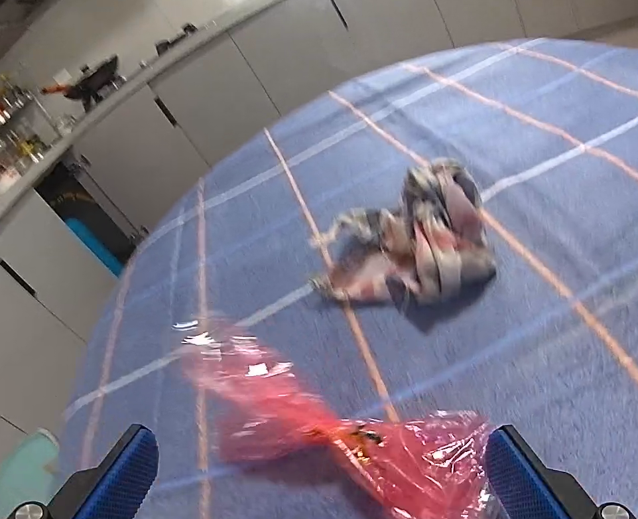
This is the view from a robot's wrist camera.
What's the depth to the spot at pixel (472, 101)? About 31.6 cm.
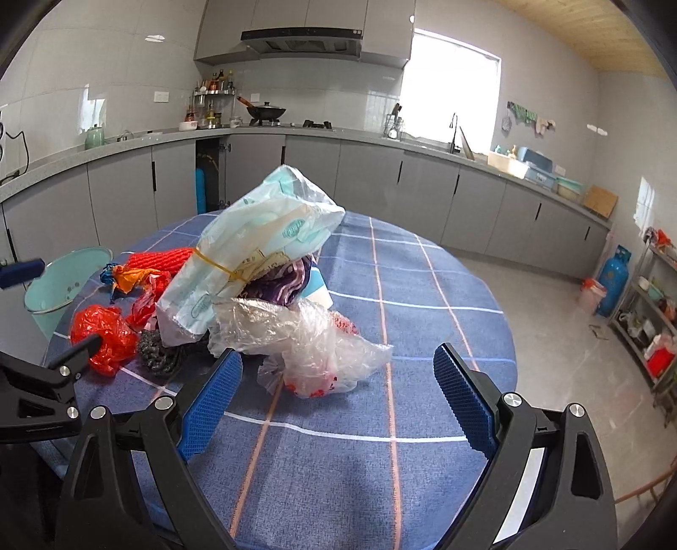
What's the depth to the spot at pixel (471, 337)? About 26.1 cm.
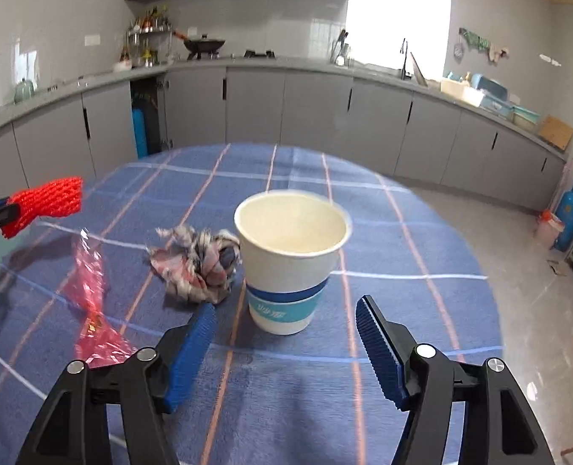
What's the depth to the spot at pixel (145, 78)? About 141.8 cm.
